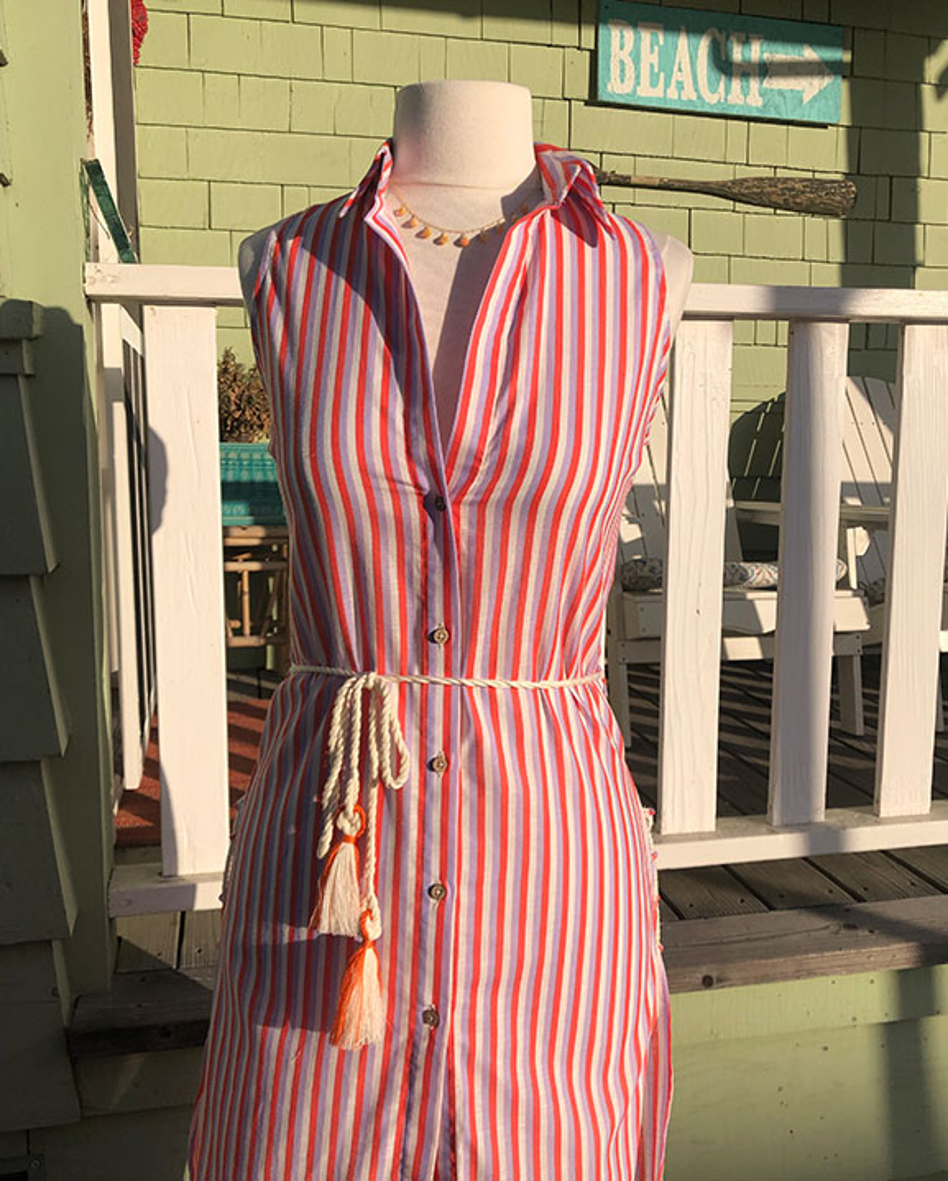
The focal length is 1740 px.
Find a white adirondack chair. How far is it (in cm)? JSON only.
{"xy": [736, 600], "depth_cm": 326.3}
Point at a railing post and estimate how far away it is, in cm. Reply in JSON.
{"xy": [188, 587], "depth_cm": 207.9}
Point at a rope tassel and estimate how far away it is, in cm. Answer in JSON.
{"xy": [358, 820], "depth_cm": 142.4}
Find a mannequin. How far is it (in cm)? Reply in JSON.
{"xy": [459, 194], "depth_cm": 150.0}
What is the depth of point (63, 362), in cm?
190.6
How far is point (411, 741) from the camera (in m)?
1.432
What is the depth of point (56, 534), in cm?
193.8
